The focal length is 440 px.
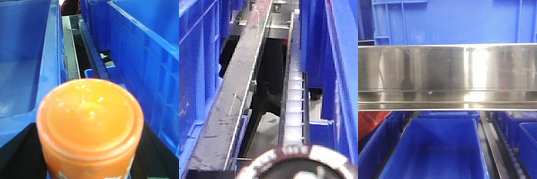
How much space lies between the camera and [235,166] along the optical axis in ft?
1.43

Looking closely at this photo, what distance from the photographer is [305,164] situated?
96 mm

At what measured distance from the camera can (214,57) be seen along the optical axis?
0.56 m

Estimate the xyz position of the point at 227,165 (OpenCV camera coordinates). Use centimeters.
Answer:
(-3.8, 7.3, 43.5)

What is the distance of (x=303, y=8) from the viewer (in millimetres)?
637

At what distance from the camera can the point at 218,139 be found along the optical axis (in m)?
0.48

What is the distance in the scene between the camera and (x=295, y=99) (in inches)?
25.08

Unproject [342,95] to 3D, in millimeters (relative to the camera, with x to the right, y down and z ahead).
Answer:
(41, 4, 247)

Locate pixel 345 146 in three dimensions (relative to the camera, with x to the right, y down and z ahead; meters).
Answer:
(0.041, 0.030, 0.241)

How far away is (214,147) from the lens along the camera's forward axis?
0.46 m

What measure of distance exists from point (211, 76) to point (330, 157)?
1.546ft

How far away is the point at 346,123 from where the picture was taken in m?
0.22

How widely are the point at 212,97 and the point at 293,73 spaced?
180 millimetres

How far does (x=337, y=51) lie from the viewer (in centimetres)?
29.9

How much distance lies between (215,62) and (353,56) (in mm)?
321

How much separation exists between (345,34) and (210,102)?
0.908 ft
